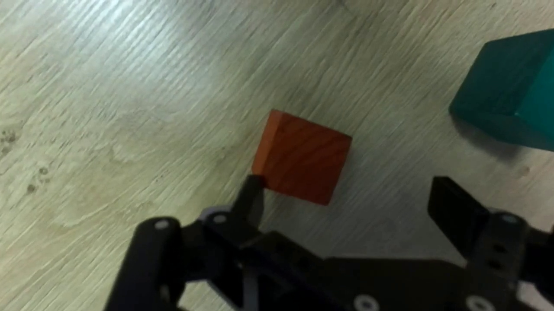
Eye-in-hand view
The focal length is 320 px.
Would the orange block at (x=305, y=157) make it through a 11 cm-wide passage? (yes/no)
yes
